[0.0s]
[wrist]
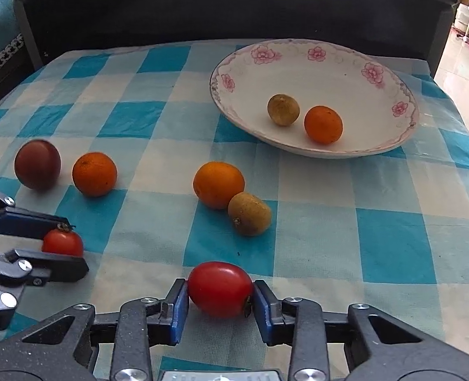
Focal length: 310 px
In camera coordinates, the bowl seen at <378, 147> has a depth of 7.9 inches.
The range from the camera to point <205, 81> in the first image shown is 12.2 inches.
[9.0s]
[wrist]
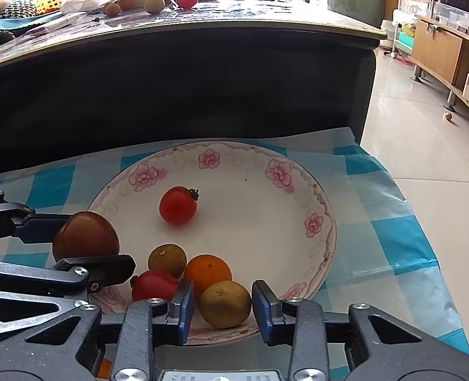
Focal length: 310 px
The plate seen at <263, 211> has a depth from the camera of 9.5 inches.
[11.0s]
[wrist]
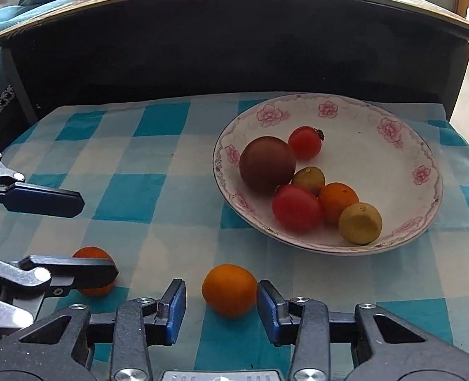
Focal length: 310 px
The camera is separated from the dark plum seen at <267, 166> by 8.4 inches.
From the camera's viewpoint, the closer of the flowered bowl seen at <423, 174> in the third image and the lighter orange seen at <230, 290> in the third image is the lighter orange.
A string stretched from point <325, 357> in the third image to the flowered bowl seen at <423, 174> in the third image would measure 8.2 inches.
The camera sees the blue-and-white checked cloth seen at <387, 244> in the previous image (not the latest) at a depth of 8.7 inches.
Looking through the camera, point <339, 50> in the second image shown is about 10.0 inches away.
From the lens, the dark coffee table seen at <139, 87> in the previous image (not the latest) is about 10.9 inches away.
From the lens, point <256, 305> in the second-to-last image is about 4.7 inches away.
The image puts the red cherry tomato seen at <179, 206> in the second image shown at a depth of 8.9 inches.
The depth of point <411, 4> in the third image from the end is 10.4 inches.
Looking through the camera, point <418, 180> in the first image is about 8.6 inches away.
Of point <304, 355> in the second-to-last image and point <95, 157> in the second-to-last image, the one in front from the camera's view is point <304, 355> in the second-to-last image.
